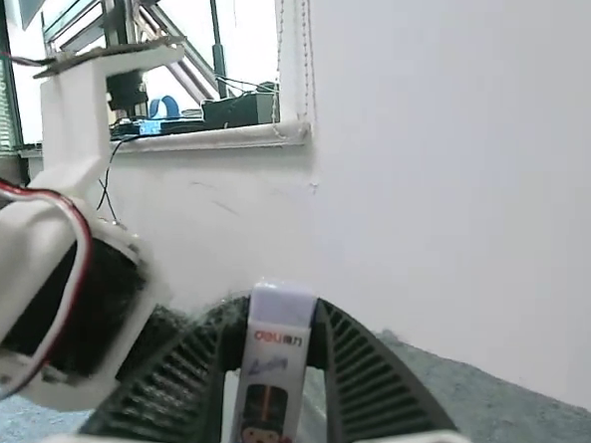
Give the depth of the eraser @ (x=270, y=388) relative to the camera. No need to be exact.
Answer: 12cm
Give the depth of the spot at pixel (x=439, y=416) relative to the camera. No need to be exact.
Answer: 8cm
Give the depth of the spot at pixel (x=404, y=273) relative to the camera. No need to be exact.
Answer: 57cm
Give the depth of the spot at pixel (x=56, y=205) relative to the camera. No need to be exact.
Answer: 12cm
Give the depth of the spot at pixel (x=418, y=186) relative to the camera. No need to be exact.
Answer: 54cm
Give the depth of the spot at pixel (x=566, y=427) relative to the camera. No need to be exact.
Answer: 41cm
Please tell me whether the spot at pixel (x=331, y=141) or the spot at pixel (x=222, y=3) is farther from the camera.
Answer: the spot at pixel (x=222, y=3)
